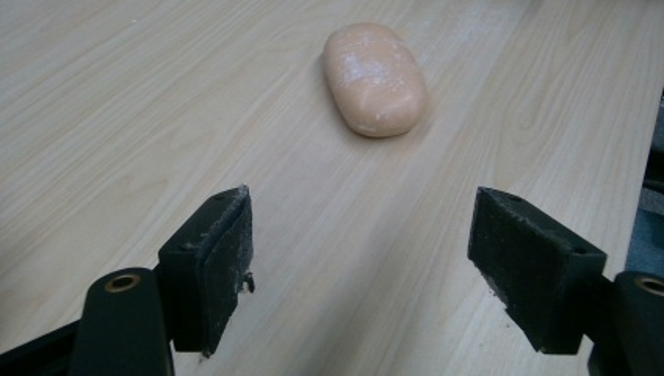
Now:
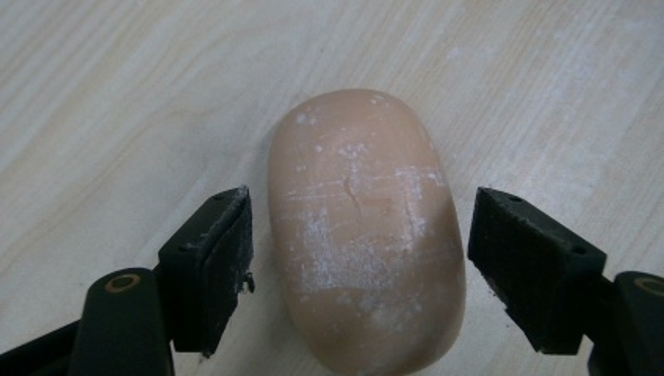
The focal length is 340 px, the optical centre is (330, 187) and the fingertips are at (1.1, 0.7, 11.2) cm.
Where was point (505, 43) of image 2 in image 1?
[434, 20]
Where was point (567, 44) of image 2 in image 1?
[465, 19]
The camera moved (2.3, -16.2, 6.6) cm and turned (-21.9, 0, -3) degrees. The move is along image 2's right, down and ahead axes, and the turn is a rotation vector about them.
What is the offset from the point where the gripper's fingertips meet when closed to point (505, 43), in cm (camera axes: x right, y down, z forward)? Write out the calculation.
Match in image 1: (434, 20)
Lens distortion: small
With the camera's turn undone = (434, 20) rotated by (21.9, 0, 3) degrees = (485, -182)
Parallax in y = -182 − 43 = -225 px
Pixels from centre = -182 − 187 = -369 px
Depth = (focal length × move down − pixels from centre × move ahead) / parallax = (340 × (-16.2) − (-369) × 6.6) / (-225) = (-5508 − (-2435.4)) / (-225) = -3072.6 / (-225) = 13.7 cm
Right of the camera = (x − centre x) × depth / focal length = (505 − 330) × 13.7 / 340 = 7.1 cm
Down from the camera = (y − centre y) × depth / focal length = (43 − 187) × 13.7 / 340 = -5.8 cm
Offset = (right, down, depth) − fingertips = (7.1, -5.8, 13.7) − (1.1, 0.7, 11.2) = (6.0, -6.5, 2.5) cm
Between the fingers? no
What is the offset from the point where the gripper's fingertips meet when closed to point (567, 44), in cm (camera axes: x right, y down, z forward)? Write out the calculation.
Match in image 1: (465, 19)
Lens distortion: small
With the camera's turn undone = (465, 19) rotated by (21.9, 0, 3) degrees = (526, -182)
Parallax in y = -182 − 44 = -226 px
Pixels from centre = -182 − 187 = -369 px
Depth = (focal length × move down − pixels from centre × move ahead) / parallax = (340 × (-16.2) − (-369) × 6.6) / (-226) = (-5508 − (-2435.4)) / (-226) = -3072.6 / (-226) = 13.6 cm
Right of the camera = (x − centre x) × depth / focal length = (567 − 330) × 13.6 / 340 = 9.5 cm
Down from the camera = (y − centre y) × depth / focal length = (44 − 187) × 13.6 / 340 = -5.7 cm
Offset = (right, down, depth) − fingertips = (9.5, -5.7, 13.6) − (1.1, 0.7, 11.2) = (8.4, -6.4, 2.4) cm
Between the fingers? no
